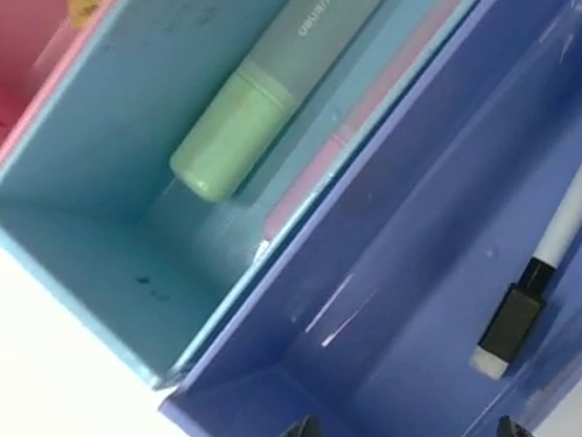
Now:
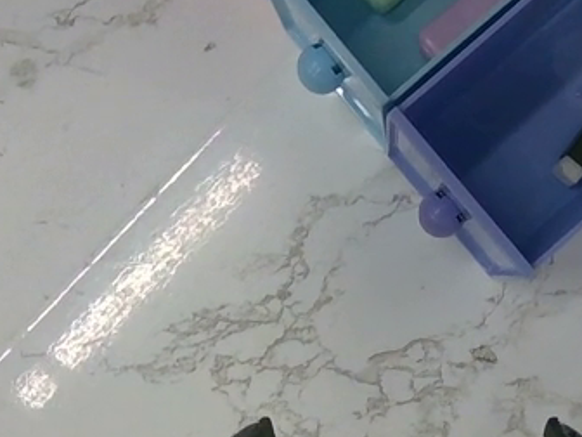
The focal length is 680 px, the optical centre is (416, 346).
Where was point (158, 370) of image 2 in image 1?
out of view
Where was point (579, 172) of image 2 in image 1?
[500, 366]
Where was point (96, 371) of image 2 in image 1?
out of view
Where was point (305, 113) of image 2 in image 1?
hidden
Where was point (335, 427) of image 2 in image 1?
out of view
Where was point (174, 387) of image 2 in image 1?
out of view
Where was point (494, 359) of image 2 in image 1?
out of view
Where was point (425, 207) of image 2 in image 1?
out of view
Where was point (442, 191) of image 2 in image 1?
out of view
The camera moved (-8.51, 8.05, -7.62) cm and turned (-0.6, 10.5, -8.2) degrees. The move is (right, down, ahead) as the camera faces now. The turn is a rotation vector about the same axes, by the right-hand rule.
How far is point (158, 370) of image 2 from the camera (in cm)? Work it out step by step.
Same point in image 1: out of view, so can't triangulate
Depth ≈ 31.3 cm
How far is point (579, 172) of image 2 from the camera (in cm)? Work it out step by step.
Same point in image 1: (500, 366)
Lens distortion: small
Without the rotation = (500, 366) rotated by (0.6, -10.5, 8.2) degrees = (372, 362)
Parallax in x = 372 - 579 = -207 px
Pixels from centre = 372 - 416 = -44 px
Depth = (focal length * move right - pixels from centre * move ahead) / parallax = (680 * (-8.51) - (-44) * (-7.62)) / (-207) = (-5786.8 - 335.28) / (-207) = -6122.08 / (-207) = 29.6 cm
